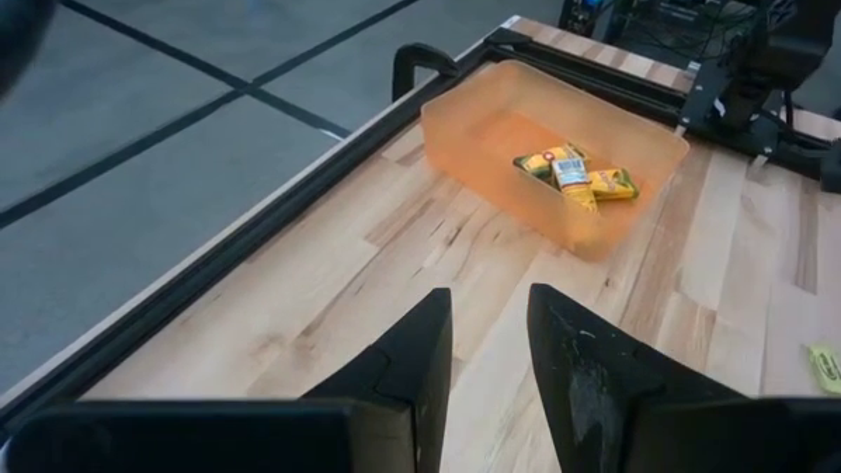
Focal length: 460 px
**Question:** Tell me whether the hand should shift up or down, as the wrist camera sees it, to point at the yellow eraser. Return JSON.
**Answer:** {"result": "down"}

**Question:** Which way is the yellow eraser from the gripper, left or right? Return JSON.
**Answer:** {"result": "right"}

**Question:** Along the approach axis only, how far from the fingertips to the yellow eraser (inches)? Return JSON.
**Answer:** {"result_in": 9.4}

